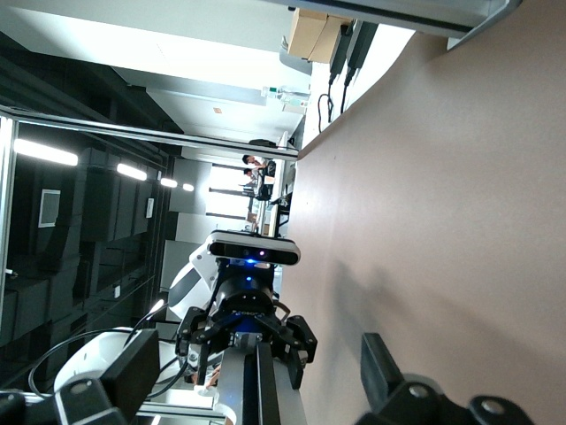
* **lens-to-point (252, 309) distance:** 388 mm
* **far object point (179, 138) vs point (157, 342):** Point (179, 138)
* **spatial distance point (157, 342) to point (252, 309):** 241 mm
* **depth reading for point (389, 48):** 549 mm
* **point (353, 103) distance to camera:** 696 mm
